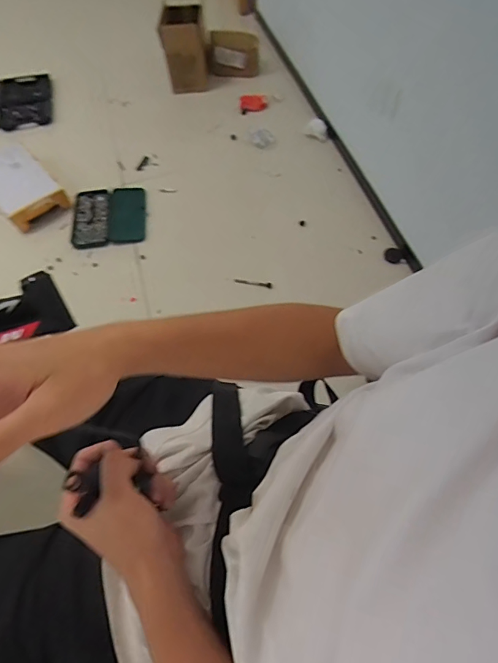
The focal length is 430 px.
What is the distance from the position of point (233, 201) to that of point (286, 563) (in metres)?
1.333

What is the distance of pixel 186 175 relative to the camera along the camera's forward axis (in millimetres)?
1534

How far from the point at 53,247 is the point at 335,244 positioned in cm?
90.5

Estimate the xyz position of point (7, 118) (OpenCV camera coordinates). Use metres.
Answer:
(-0.953, -0.842, 1.686)

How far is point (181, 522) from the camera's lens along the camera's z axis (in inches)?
14.65

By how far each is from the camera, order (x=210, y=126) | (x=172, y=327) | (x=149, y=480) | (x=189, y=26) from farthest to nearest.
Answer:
1. (x=210, y=126)
2. (x=189, y=26)
3. (x=149, y=480)
4. (x=172, y=327)

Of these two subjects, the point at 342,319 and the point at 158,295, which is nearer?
the point at 342,319

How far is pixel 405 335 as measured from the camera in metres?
0.320

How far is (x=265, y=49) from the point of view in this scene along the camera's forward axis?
68.62 inches

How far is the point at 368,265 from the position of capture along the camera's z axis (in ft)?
4.387

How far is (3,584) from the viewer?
1.508ft

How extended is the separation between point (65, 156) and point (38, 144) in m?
0.117

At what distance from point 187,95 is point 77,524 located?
5.624 feet

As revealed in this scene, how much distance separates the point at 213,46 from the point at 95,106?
51.2cm

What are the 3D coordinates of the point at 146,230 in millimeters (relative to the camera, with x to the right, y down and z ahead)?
(-338, -336, 1414)

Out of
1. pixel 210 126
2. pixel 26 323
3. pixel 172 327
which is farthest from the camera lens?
pixel 210 126

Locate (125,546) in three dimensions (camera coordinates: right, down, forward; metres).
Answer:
(-0.090, 0.157, 0.311)

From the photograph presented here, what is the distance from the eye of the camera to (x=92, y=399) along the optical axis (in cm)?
26.2

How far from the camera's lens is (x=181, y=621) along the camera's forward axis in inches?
12.24

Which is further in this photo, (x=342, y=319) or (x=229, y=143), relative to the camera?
(x=229, y=143)

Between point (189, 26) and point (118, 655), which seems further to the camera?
point (189, 26)

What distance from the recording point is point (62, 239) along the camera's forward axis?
1380mm

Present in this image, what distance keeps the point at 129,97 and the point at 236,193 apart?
0.620m
